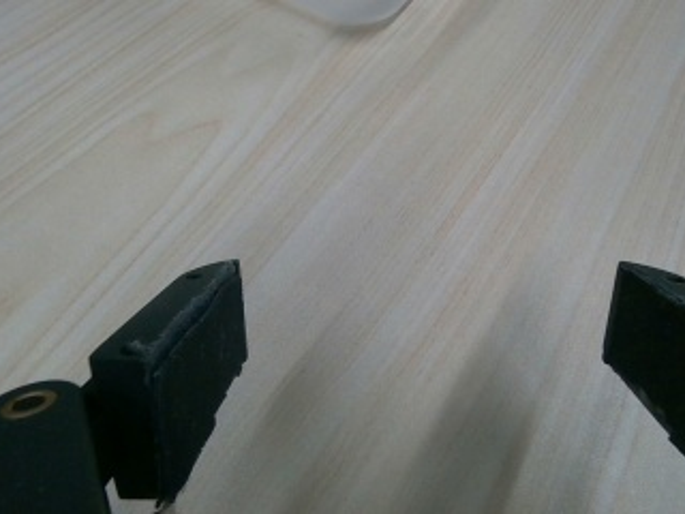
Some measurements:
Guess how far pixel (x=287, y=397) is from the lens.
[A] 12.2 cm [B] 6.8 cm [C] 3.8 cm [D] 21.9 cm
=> A
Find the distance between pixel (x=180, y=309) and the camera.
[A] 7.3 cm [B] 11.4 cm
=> A
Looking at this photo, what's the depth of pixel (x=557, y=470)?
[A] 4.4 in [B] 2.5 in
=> A
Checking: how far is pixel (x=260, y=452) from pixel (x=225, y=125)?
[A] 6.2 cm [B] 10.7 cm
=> B
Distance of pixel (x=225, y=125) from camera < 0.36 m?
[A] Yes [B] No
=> A
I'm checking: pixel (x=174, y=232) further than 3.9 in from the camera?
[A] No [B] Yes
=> B
